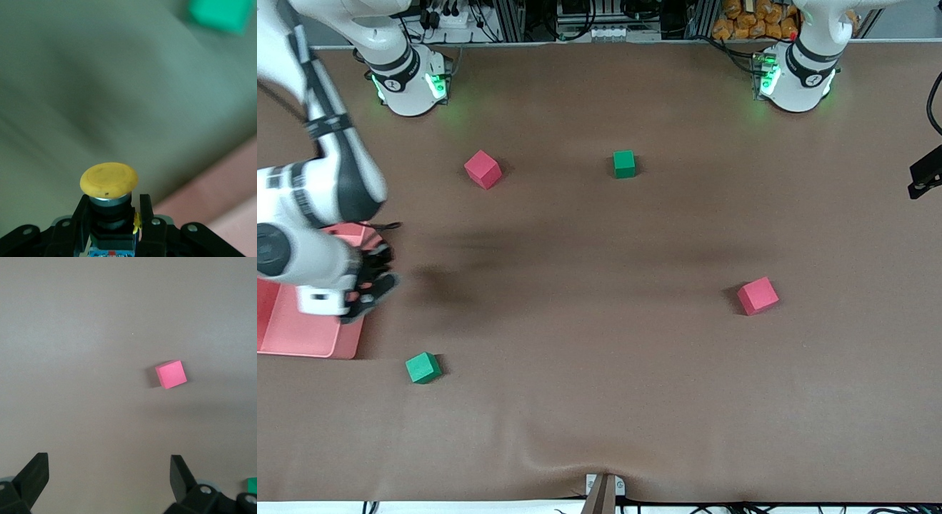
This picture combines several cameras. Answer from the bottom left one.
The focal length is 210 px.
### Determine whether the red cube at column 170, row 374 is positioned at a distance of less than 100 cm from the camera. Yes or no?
yes

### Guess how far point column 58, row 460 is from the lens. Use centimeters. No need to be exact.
63 cm

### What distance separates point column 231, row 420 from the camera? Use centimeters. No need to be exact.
63 cm

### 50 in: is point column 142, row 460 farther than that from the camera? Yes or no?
no

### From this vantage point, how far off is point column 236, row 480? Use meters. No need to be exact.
0.65 m

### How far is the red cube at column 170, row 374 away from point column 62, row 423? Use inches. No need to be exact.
14 in

